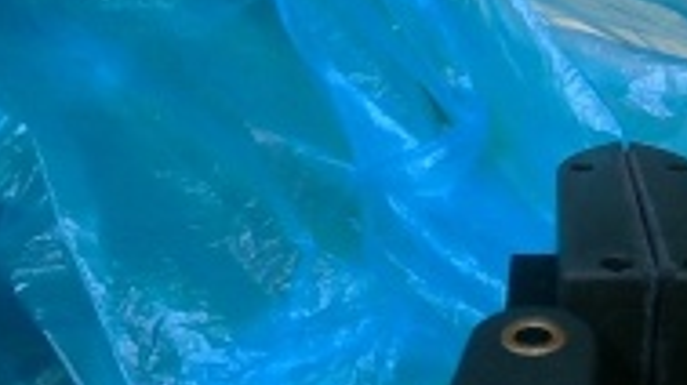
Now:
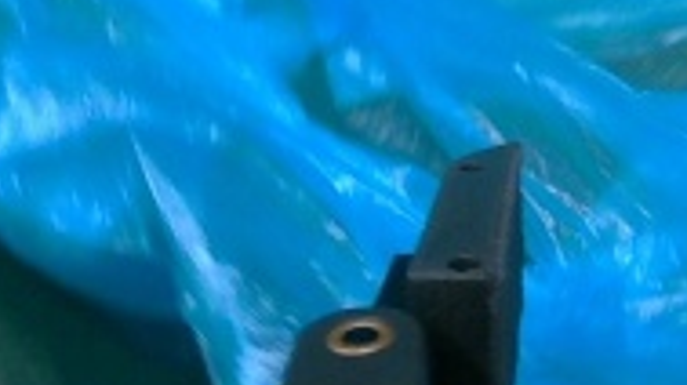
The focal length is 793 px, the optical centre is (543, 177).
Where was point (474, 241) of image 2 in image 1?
on the gripper
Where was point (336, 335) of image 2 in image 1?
on the gripper
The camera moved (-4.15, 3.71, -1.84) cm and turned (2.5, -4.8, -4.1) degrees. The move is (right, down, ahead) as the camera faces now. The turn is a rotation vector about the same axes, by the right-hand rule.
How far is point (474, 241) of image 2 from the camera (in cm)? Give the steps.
In image 1: it moves with the camera, so can't triangulate
Estimated depth: about 7.8 cm
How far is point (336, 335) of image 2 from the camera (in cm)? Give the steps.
In image 1: it moves with the camera, so can't triangulate
Estimated depth: about 6.8 cm
